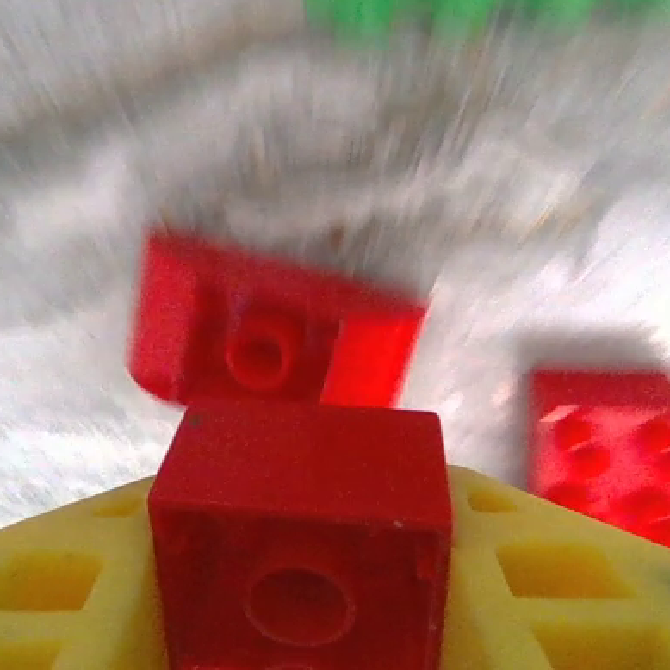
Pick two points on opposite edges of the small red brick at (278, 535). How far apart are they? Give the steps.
Actual span ≈ 3.0 cm
Edge pixels: (152, 535), (450, 535)
Span in the image = 450 - 152 = 298 px
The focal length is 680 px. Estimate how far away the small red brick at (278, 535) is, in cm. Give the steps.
Depth = focal length × actual span / span in the image = 680 × 3.0 / 298 = 6.8 cm
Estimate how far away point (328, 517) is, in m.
0.07
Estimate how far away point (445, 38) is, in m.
0.13
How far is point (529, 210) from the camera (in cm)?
14.0
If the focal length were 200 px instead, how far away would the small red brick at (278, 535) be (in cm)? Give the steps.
Depth = focal length × actual span / span in the image = 200 × 3.0 / 298 = 2.0 cm
